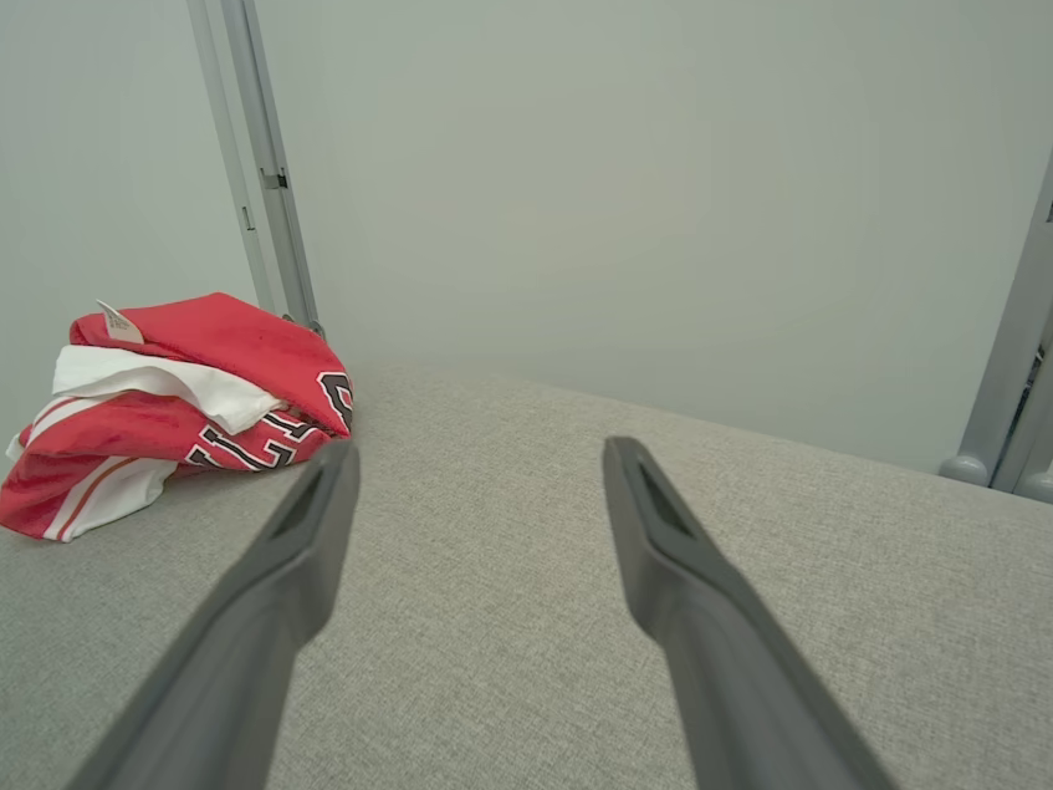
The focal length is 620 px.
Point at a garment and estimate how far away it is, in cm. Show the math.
Pixel: (172, 414)
Endpoints: (9, 449), (325, 341)
Size in the image = sqrt((325 - 9)^2 + (449 - 341)^2) = 334 px
Real size ≈ 23.0 cm
Distance = focal length * real size / size in the image = 620 * 23.0 / 334 = 42.7 cm
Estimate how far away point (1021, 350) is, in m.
0.532
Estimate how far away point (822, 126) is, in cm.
55.6
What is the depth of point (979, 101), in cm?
48.2
